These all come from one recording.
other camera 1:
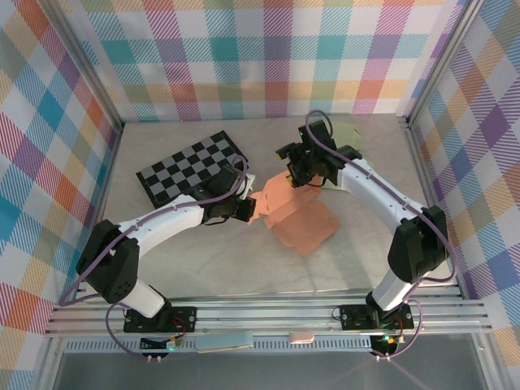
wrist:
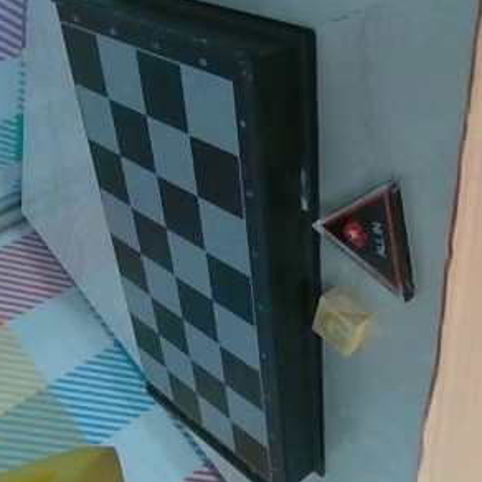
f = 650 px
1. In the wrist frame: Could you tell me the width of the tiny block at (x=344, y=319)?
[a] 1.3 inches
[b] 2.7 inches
[a] 1.3 inches
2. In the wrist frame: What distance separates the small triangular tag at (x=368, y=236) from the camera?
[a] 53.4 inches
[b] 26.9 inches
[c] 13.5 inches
[c] 13.5 inches
